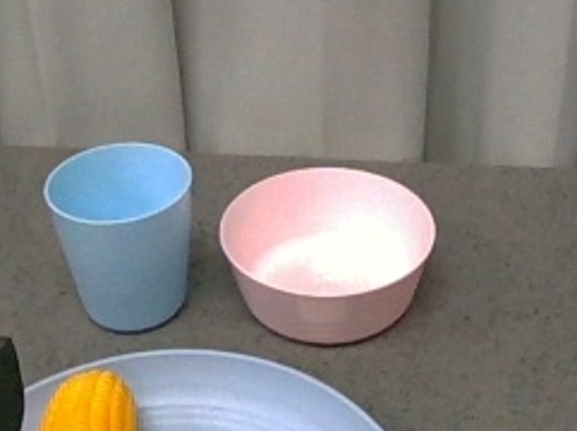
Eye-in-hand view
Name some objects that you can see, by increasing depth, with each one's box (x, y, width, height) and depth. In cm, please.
1. blue cup: [43, 144, 149, 189], 54.6 cm
2. pink bowl: [220, 168, 216, 177], 58.0 cm

